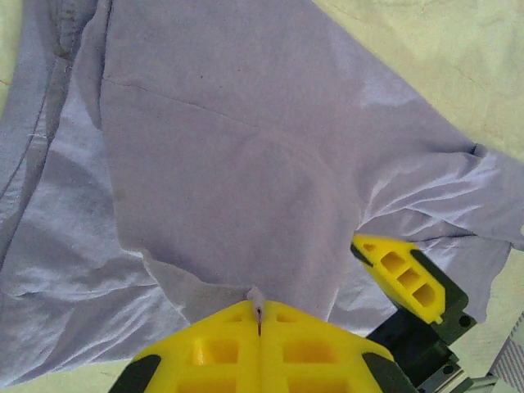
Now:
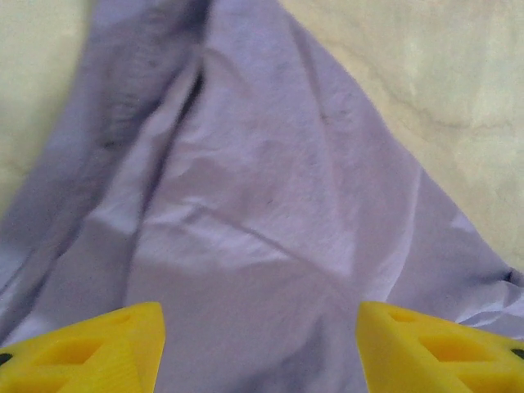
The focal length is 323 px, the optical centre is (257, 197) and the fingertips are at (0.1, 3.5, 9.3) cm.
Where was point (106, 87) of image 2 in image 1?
[51, 7]
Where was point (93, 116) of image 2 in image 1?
[46, 32]
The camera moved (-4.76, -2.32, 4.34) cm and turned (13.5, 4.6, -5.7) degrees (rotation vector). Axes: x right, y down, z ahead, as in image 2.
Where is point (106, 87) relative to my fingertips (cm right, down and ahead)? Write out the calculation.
Match in image 1: (51, 7)
Lens distortion: small
Without the rotation = (51, 7) rotated by (-13.5, -4.6, 5.7) degrees = (53, 73)
Disparity in x = 53 - 106 = -53 px
Pixels from centre = 53 - 257 = -204 px
Depth = (focal length · move right - pixels from centre · move ahead) / disparity = (323 · (-4.76) - (-204) · 4.34) / (-53) = (-1537.48 - (-885.36)) / (-53) = -652.12 / (-53) = 12.3 cm
Right of the camera = (x - centre x) · depth / focal length = (106 - 257) · 12.3 / 323 = -5.8 cm
Down from the camera = (y - centre y) · depth / focal length = (87 - 197) · 12.3 / 323 = -4.2 cm
From the fingertips = (right, down, depth) - fingertips = (-5.8, -4.2, 12.3) - (0.1, 3.5, 9.3) = (-5.9, -7.7, 3.0) cm
Between the fingers? no
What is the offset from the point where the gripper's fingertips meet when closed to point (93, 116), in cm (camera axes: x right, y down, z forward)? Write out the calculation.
Match in image 1: (46, 32)
Lens distortion: small
Without the rotation = (46, 32) rotated by (-13.5, -4.6, 5.7) degrees = (43, 93)
Disparity in x = 43 - 93 = -50 px
Pixels from centre = 43 - 257 = -214 px
Depth = (focal length · move right - pixels from centre · move ahead) / disparity = (323 · (-4.76) - (-214) · 4.34) / (-50) = (-1537.48 - (-928.76)) / (-50) = -608.72 / (-50) = 12.2 cm
Right of the camera = (x - centre x) · depth / focal length = (93 - 257) · 12.2 / 323 = -6.2 cm
Down from the camera = (y - centre y) · depth / focal length = (116 - 197) · 12.2 / 323 = -3.1 cm
From the fingertips = (right, down, depth) - fingertips = (-6.2, -3.1, 12.2) - (0.1, 3.5, 9.3) = (-6.3, -6.6, 2.9) cm
Between the fingers? no
